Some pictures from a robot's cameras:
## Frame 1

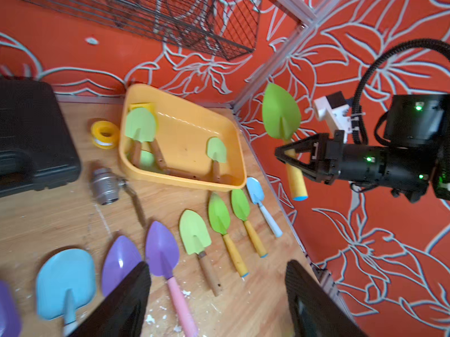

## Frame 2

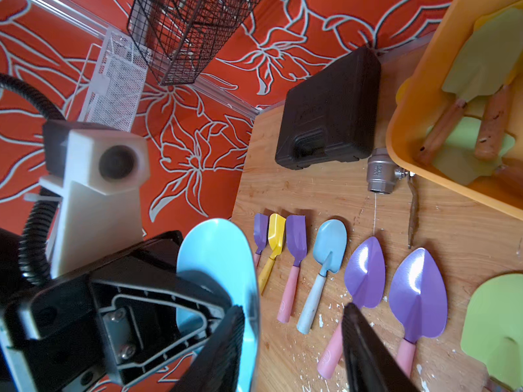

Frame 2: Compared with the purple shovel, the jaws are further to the left in the image.
